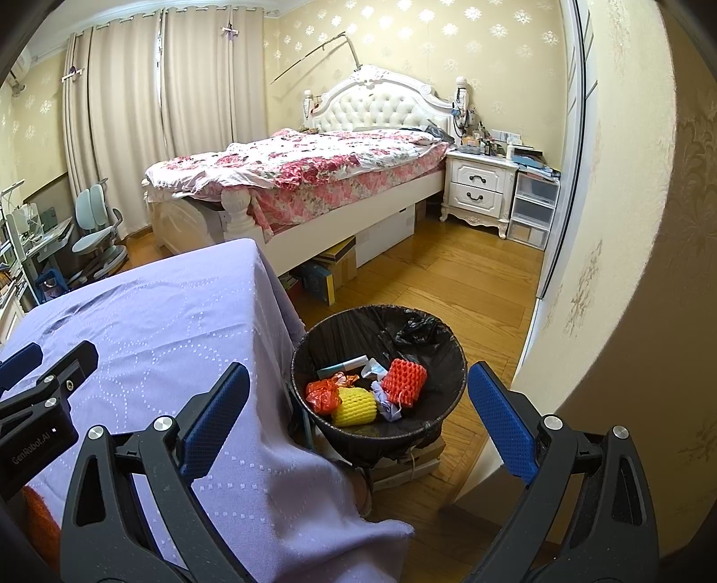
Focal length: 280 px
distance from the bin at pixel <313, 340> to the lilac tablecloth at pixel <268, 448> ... 27.9 cm
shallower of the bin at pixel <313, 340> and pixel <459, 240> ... The bin at pixel <313, 340>
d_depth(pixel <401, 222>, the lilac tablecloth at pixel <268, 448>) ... 147.2 cm
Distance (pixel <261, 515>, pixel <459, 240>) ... 184.8 cm
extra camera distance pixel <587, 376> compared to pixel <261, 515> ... 4.7 cm
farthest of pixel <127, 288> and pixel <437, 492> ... Pixel <437, 492>
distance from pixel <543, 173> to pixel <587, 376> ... 179.5 cm
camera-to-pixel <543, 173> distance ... 140.3 cm
